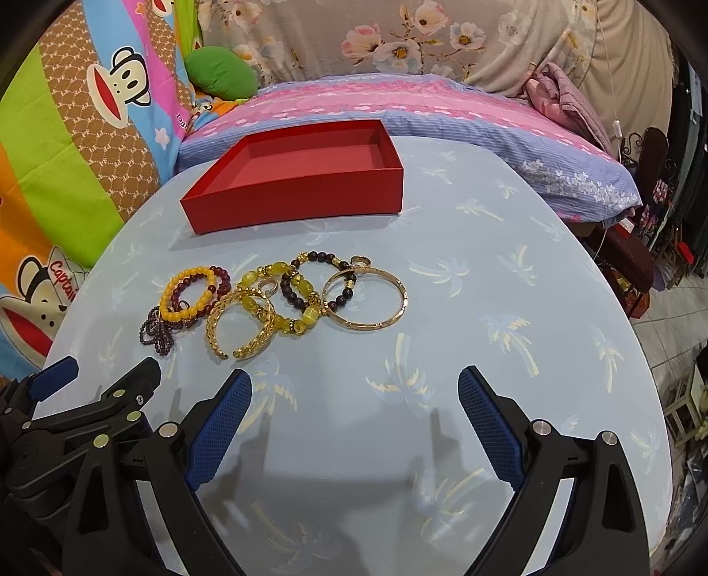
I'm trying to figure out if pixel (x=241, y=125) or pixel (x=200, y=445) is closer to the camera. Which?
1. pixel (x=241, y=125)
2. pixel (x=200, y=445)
2

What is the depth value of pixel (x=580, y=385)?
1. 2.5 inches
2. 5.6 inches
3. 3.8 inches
2

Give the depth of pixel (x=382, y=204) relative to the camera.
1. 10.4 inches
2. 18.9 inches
1

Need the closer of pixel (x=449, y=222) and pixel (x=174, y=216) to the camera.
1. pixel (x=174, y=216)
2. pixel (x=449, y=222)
2

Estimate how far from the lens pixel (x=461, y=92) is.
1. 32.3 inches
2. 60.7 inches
1

